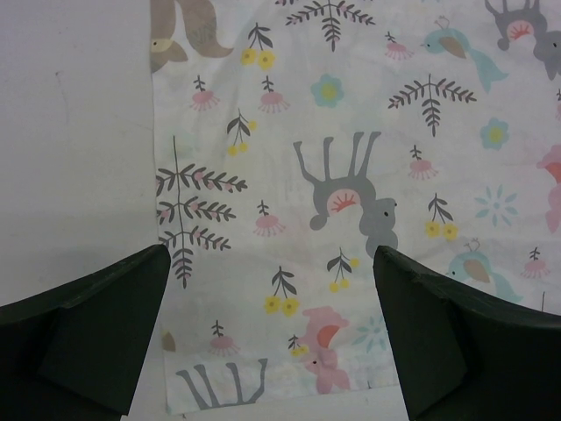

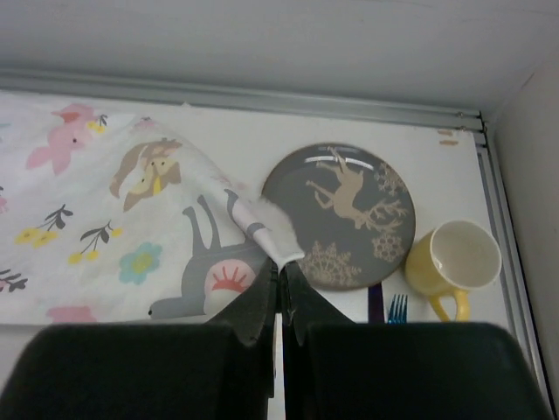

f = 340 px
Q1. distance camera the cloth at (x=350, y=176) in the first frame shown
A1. about 27.6 cm

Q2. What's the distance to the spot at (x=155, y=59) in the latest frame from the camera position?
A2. about 53.4 cm

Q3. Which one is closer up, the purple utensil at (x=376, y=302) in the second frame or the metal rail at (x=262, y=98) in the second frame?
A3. the purple utensil

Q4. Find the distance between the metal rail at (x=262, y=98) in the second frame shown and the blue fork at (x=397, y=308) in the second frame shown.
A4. about 37.5 cm

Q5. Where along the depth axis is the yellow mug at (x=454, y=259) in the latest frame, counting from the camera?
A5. about 40.8 cm

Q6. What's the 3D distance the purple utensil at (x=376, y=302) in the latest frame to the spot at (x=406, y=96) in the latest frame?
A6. about 35.4 cm

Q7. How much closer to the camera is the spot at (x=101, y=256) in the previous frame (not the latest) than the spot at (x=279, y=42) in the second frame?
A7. 23.9 cm

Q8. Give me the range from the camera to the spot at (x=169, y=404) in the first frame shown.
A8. about 26.4 cm

